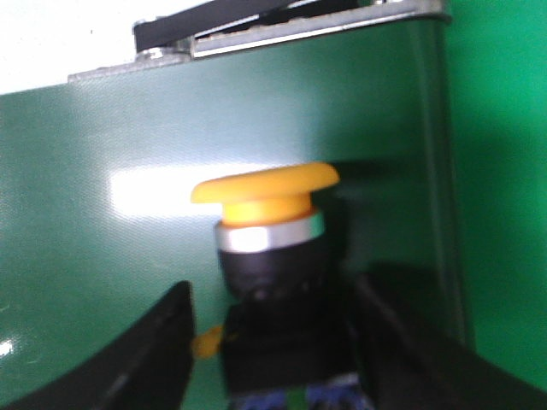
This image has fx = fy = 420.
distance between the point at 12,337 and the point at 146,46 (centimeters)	12
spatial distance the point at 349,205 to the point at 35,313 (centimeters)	12
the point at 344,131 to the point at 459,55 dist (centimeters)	9
